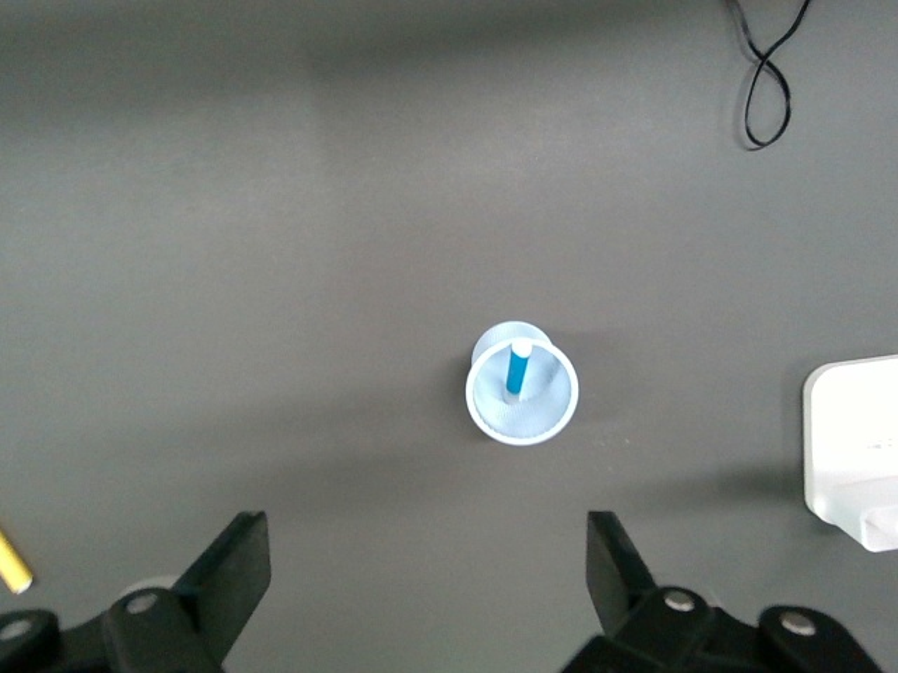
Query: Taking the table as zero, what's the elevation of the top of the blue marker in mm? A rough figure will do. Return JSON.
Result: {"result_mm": 107}
